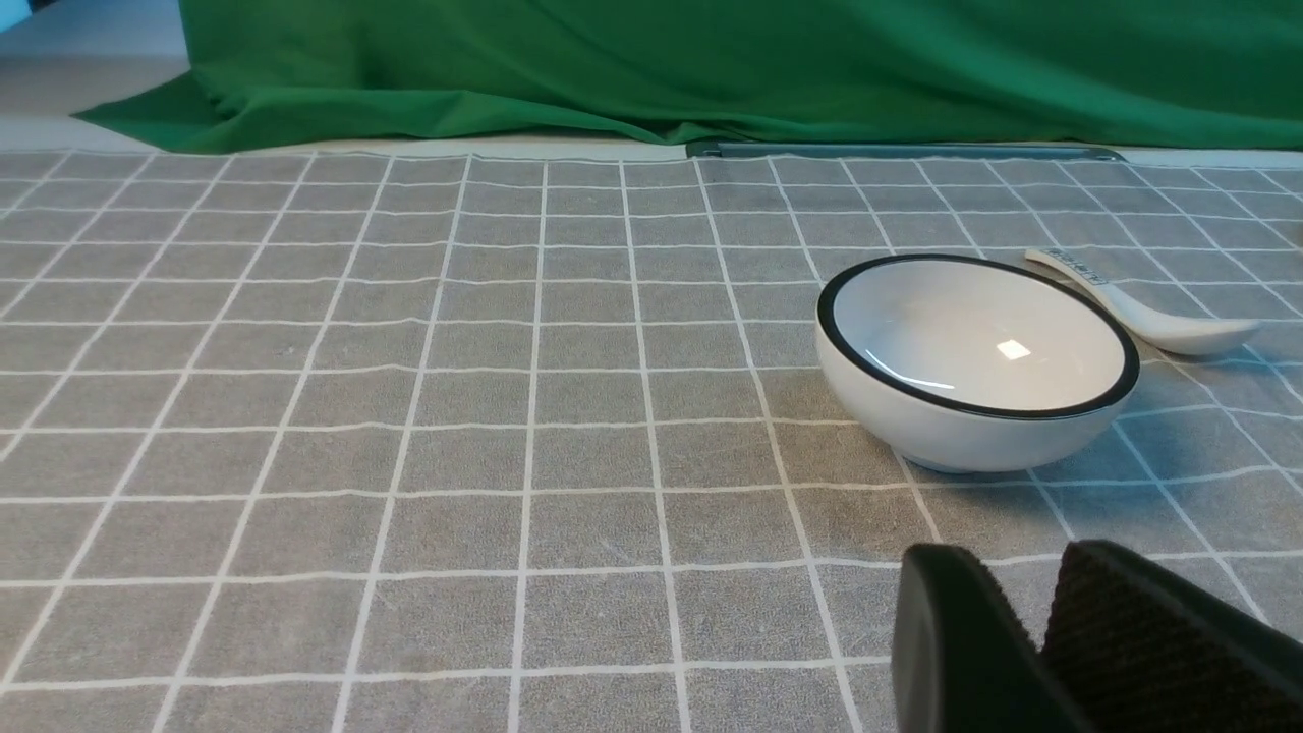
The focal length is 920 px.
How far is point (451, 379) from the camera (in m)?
0.393
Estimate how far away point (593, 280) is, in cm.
46.6
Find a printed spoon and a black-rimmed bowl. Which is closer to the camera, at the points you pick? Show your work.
Printed spoon: at (1169, 330), depth ≈ 42.3 cm
Black-rimmed bowl: at (973, 367), depth ≈ 36.4 cm
Comparison: 36.4 < 42.3
Closer: black-rimmed bowl
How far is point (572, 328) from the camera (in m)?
0.429
